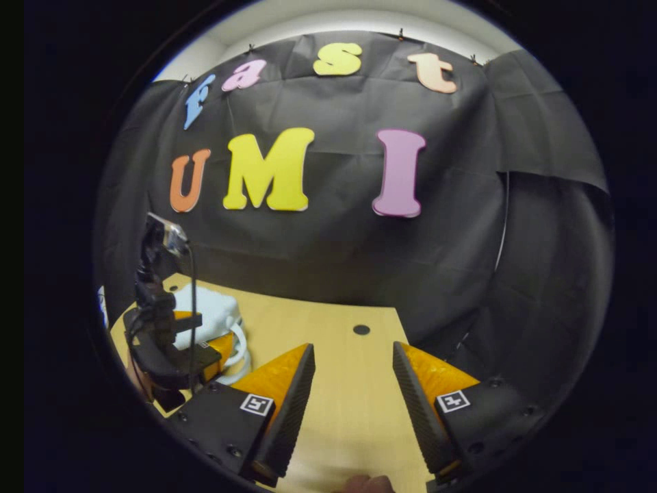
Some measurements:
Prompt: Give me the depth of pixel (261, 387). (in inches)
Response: 3.4 inches

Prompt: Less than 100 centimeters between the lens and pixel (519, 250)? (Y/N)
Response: Y

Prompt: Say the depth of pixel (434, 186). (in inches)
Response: 27.6 inches

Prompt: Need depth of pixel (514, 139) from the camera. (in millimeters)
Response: 567 millimeters

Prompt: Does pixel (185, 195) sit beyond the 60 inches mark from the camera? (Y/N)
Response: N

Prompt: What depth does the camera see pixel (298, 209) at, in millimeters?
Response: 780 millimeters

